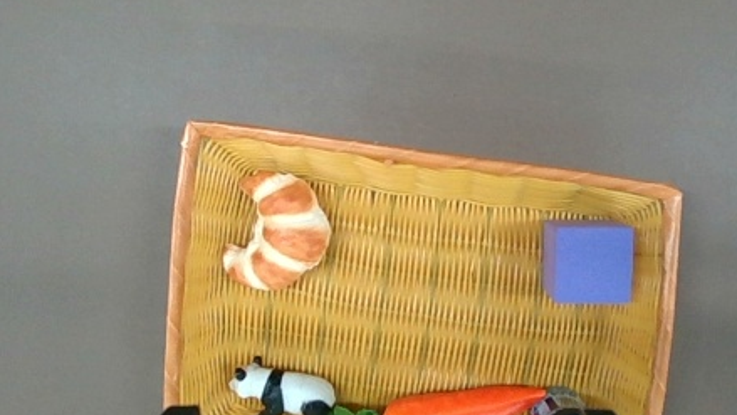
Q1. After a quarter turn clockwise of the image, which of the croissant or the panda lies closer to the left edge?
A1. the panda

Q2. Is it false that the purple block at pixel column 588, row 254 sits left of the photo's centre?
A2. yes

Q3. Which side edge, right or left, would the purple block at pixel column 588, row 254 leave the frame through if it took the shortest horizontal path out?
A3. right

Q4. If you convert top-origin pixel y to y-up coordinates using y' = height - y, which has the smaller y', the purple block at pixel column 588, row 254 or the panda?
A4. the panda

